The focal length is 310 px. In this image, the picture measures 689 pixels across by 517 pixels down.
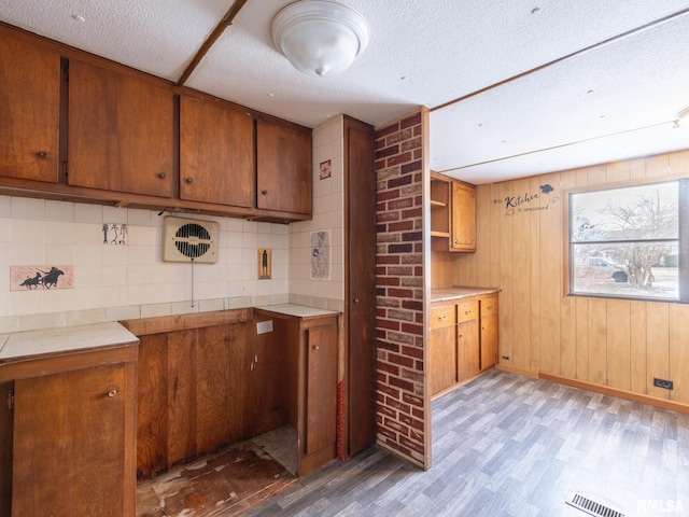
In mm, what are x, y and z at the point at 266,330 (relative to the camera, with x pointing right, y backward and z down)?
(-607, -2439, 557)

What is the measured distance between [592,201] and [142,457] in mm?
4410

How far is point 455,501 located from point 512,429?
1.04 metres

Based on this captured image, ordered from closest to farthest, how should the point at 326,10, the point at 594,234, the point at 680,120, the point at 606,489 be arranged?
the point at 326,10 < the point at 606,489 < the point at 680,120 < the point at 594,234

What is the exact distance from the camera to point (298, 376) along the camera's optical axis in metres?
1.93

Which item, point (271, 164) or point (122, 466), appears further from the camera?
point (271, 164)

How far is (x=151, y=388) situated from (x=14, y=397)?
0.79 meters

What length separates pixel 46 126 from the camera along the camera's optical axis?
1.40 meters

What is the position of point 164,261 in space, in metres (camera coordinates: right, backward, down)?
(-1.13, -1.97, 0.02)

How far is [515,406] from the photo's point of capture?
286cm

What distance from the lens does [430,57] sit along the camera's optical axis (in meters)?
1.54

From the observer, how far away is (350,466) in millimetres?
2039

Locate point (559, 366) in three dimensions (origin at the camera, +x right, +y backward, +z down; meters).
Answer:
(2.34, -3.42, 1.18)

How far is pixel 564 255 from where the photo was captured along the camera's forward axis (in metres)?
3.38

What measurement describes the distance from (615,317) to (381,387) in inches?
101

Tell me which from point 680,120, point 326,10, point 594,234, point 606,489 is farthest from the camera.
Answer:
point 594,234

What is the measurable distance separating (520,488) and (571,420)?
1.16 metres

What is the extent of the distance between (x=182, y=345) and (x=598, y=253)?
392cm

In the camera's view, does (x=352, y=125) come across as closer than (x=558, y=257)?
Yes

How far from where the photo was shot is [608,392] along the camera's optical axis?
3102 millimetres

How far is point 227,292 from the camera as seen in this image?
2.24 meters

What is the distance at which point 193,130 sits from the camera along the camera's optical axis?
1825 mm

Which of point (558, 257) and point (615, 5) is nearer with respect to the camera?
point (615, 5)
